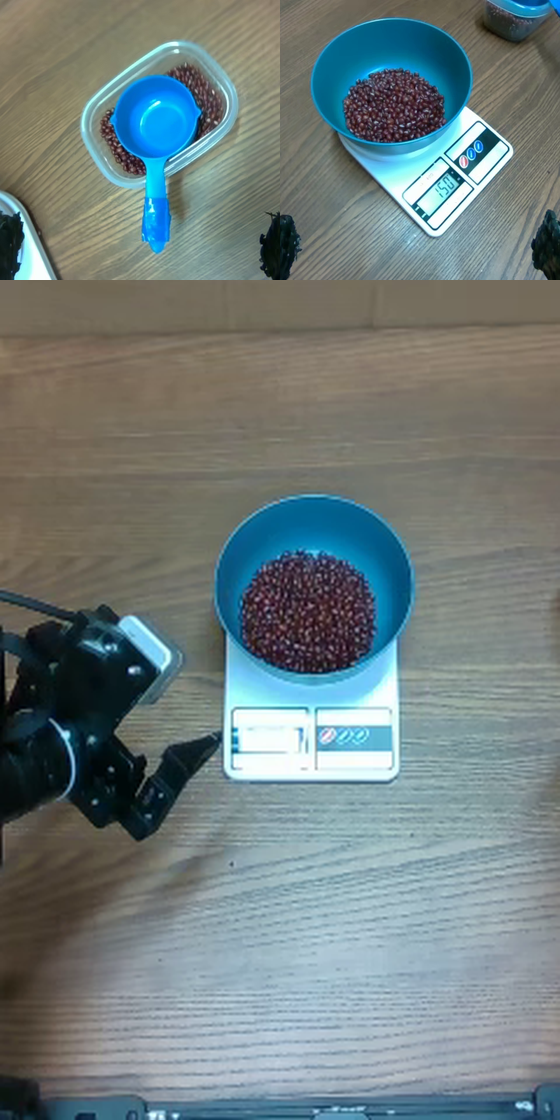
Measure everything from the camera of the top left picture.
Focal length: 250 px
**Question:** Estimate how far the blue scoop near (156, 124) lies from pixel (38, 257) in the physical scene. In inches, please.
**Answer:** roughly 9.1 inches

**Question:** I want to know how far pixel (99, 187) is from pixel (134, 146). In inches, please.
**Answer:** roughly 4.1 inches

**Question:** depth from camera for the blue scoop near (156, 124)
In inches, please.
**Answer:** roughly 12.0 inches

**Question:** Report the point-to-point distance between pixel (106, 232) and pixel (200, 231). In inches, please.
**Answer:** roughly 4.8 inches

